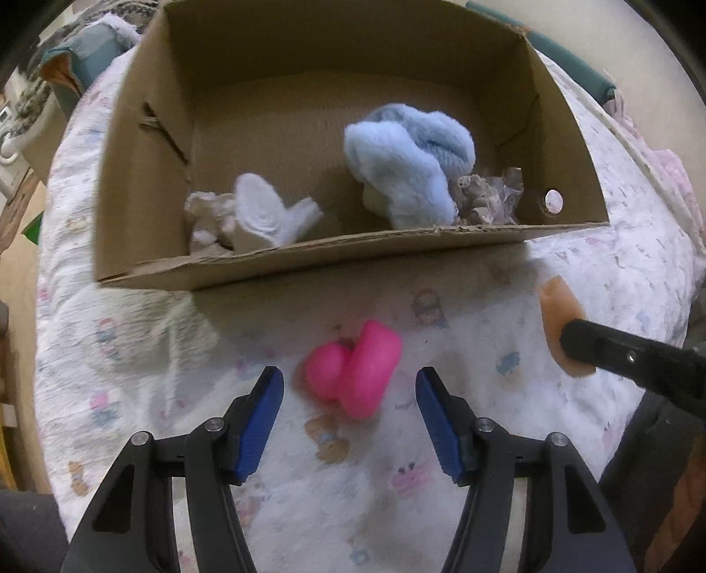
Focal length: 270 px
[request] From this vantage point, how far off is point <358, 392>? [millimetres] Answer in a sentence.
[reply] The range from the camera to point <358, 392> is 113 mm.
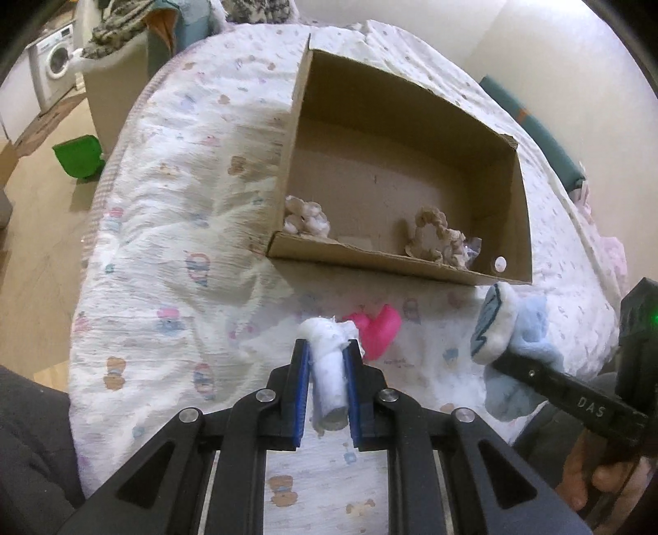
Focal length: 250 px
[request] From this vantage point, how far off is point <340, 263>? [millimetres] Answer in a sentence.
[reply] The range from the camera to point <340, 263> is 219 mm.
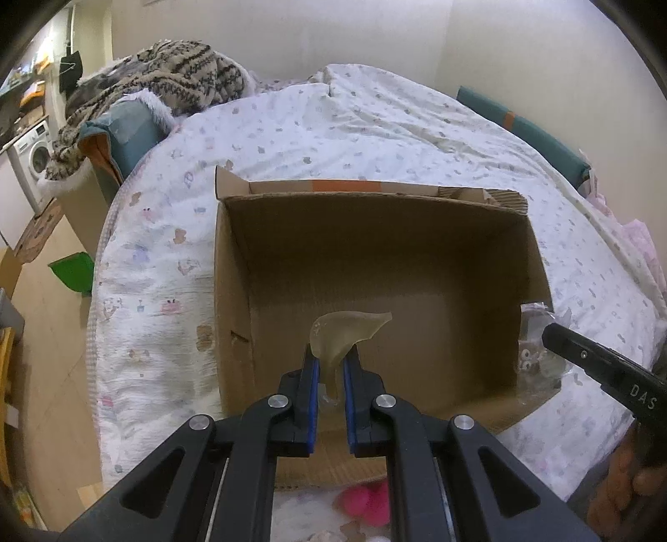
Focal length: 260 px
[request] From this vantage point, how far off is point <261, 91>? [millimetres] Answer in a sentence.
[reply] The range from the camera to point <261, 91> is 761 mm.
